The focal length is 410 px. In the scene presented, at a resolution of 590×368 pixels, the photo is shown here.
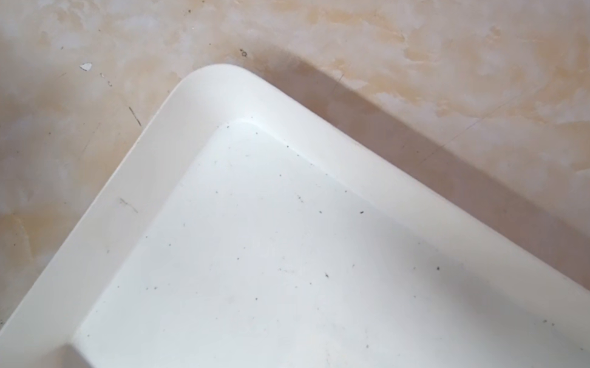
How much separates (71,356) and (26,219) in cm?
8.1

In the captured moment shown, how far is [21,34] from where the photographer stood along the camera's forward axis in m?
0.273

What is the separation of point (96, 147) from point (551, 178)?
0.836 ft

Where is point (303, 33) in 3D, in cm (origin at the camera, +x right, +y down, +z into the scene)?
(0.5, -8.4, 25.0)

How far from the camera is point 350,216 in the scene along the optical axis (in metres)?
0.215

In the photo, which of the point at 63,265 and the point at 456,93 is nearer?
the point at 63,265

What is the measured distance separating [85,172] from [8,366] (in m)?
0.103

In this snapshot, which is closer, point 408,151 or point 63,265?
point 63,265

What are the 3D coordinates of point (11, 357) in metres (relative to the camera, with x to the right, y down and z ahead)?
(-0.133, 0.076, 0.187)

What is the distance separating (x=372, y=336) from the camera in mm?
199

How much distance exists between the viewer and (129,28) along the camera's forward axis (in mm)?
265

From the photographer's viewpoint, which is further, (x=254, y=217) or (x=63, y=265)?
(x=254, y=217)

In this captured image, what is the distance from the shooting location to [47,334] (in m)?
0.200

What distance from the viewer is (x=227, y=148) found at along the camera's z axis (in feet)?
0.765

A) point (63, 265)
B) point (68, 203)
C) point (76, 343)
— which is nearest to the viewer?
point (63, 265)

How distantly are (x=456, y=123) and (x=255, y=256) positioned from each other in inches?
5.03

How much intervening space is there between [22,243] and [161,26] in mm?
147

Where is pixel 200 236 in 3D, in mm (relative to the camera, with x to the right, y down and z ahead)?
(-51, 27, 221)

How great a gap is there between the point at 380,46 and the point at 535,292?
146 mm

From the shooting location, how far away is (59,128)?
252 millimetres

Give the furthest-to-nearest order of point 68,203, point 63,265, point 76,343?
1. point 68,203
2. point 76,343
3. point 63,265

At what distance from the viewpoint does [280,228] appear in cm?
21.8

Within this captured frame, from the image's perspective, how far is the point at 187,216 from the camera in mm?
225
